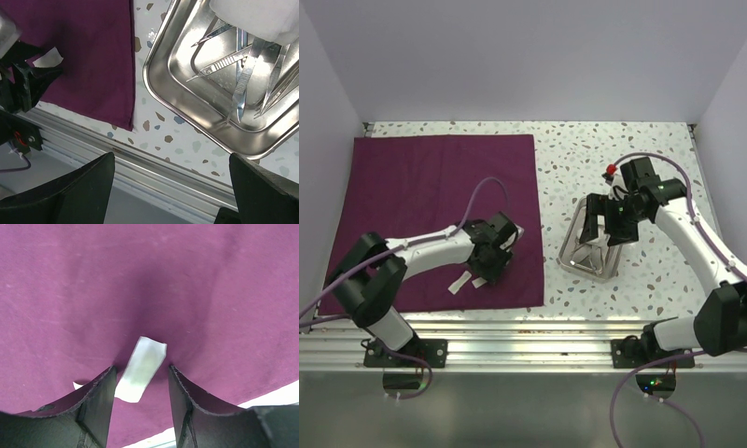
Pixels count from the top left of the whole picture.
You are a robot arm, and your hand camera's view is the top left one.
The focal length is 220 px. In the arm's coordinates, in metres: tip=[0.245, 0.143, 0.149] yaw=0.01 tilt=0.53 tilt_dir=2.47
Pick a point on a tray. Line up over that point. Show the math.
Tray: at (186, 113)
Going straight down, the gripper lands at: (222, 88)
Offset right in the image ~ -0.033 m
Offset up in the image ~ -0.027 m
Image right, in the arm's axes = (cos(yaw), sin(yaw)) = (cos(0.01), sin(0.01)) = (1.000, 0.010)
Image up, in the arm's axes = (-sin(yaw), cos(yaw)) = (-0.010, 1.000)
Move = offset right * image right + offset up * image up = -0.033 * (1.000, 0.010) + (-0.027) * (-0.010, 1.000) = (-0.033, -0.027) m
Goal = tip + move = (0.245, 0.143) + (-0.033, -0.027) = (0.212, 0.116) m
Distance to move = sqrt((-0.033)**2 + (-0.027)**2) = 0.043 m
Lined up before the move (within 0.02 m)? 0.043 >= 0.02, so no
